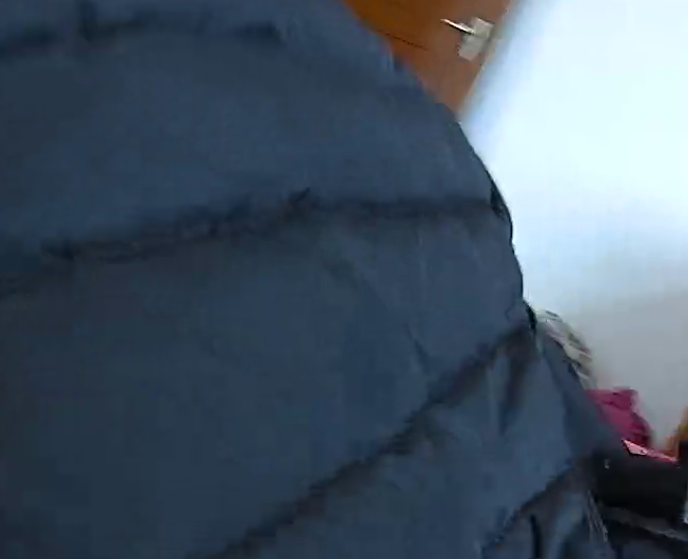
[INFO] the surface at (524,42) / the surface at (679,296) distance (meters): 0.9
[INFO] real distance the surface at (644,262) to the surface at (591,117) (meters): 0.4
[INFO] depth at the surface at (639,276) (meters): 1.6
